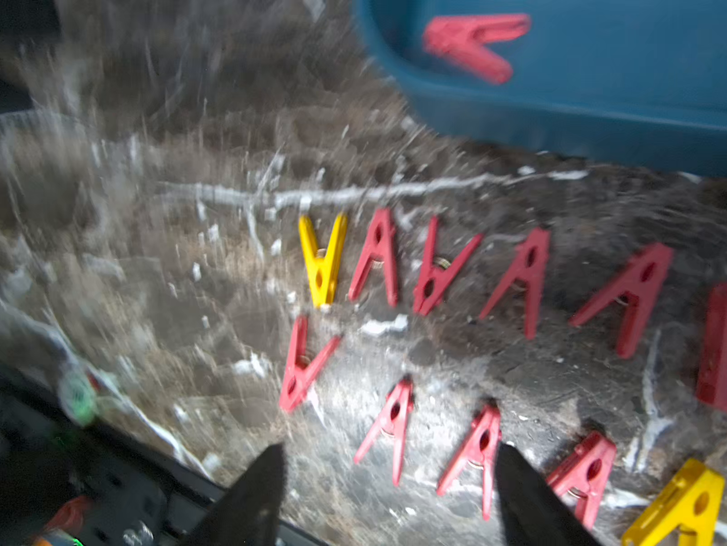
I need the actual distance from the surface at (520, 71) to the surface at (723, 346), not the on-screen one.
16.7 centimetres

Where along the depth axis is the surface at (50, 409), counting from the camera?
27.9 centimetres

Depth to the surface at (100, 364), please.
26.6 centimetres

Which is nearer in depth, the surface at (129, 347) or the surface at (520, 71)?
the surface at (520, 71)

